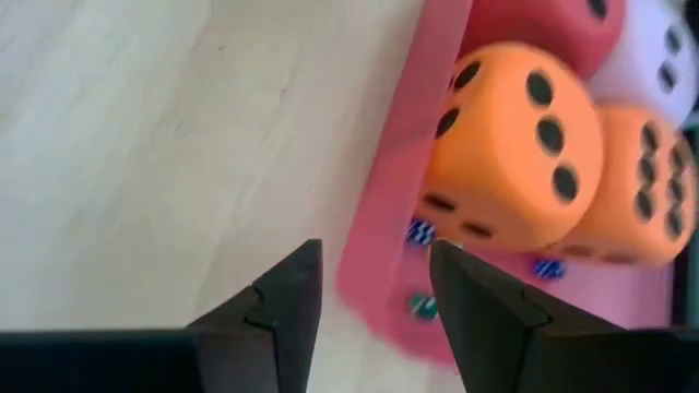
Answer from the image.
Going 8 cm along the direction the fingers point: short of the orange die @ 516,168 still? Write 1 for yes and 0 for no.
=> 0
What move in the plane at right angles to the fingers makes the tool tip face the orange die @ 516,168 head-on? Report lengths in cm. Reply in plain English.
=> 6.1 cm right and 1.4 cm up, roughly.
